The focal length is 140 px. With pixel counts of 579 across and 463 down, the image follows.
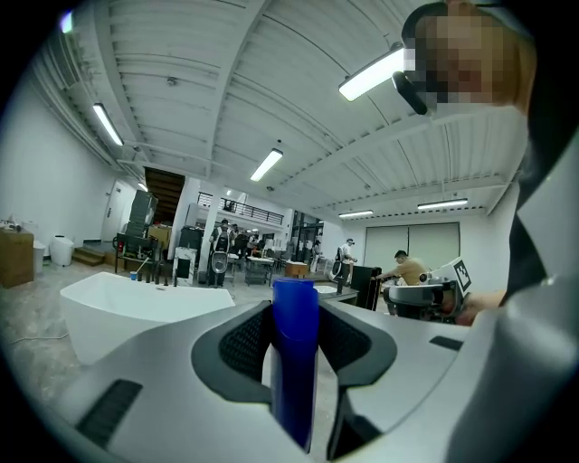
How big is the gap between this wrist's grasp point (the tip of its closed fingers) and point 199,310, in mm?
1307

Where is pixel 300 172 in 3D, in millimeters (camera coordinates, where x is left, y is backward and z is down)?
(-210, -2928, -1372)

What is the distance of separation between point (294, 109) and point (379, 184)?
2.413m

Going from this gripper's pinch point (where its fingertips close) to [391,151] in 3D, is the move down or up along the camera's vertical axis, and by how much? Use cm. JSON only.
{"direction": "up", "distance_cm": 137.6}

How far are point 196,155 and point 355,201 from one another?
14.392ft

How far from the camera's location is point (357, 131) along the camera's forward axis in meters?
1.569

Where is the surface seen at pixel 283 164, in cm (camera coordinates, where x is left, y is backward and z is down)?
(16.8, -272.9, -147.1)

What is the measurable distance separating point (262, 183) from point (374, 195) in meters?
3.147

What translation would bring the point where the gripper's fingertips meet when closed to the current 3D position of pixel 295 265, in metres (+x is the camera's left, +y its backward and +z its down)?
(-0.120, -4.327, 1.019)

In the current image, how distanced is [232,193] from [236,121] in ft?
15.211

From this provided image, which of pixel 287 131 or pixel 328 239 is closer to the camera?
pixel 287 131

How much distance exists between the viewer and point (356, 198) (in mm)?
3740

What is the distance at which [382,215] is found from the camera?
4.655 metres

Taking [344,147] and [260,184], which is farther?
[260,184]

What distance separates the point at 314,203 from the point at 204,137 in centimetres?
374.1

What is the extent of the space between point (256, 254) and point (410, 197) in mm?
4698

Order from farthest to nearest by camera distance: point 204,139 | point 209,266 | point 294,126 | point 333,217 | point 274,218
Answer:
point 274,218, point 333,217, point 209,266, point 204,139, point 294,126

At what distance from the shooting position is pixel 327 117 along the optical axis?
1.455 meters

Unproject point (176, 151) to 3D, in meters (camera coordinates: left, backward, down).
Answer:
(2.325, -2.047, -1.660)

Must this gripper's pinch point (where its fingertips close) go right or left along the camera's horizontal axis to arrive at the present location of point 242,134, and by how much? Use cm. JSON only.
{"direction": "left", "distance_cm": 83.0}

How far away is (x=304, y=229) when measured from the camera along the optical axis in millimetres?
5977

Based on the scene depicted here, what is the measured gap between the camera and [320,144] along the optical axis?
1989 mm

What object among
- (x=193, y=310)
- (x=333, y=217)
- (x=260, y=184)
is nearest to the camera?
(x=193, y=310)

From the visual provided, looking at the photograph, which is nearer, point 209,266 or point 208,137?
point 208,137

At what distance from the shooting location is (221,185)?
3.460 m

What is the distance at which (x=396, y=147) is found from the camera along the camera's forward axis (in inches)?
63.58

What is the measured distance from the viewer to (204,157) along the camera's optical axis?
2540 mm
